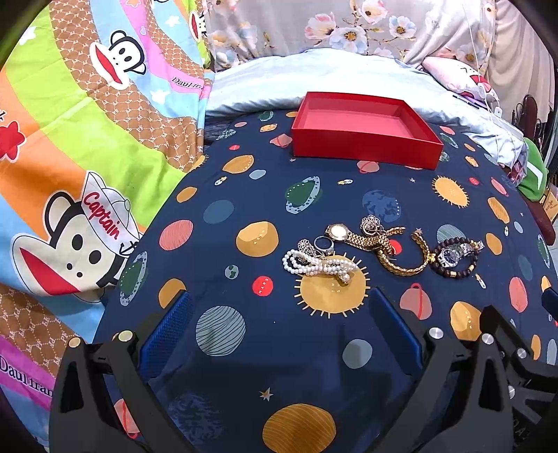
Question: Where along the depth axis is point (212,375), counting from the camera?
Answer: Approx. 13.8 cm.

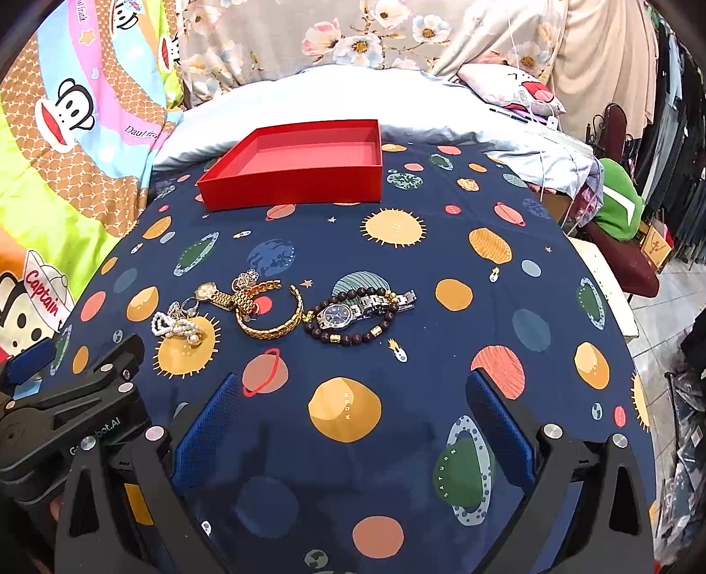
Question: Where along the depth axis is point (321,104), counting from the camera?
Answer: Approx. 61.8 cm.

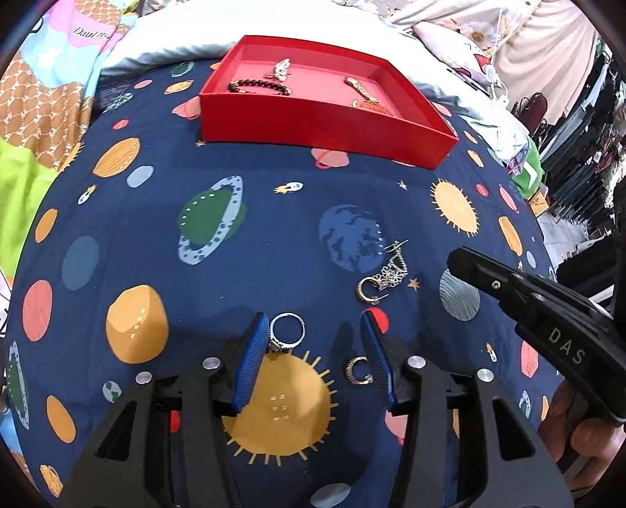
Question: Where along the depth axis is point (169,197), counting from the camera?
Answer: Approx. 14.9 cm.

